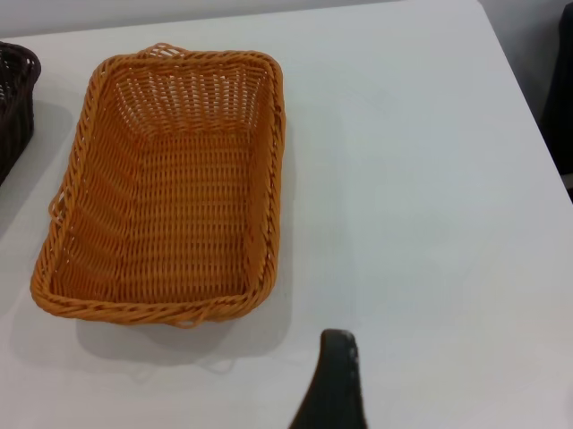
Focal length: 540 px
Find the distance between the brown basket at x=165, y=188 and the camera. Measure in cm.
57.7
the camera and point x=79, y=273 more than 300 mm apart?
yes
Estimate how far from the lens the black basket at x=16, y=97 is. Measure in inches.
22.6
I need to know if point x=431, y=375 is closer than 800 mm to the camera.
yes
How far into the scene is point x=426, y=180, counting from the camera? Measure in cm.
56.8
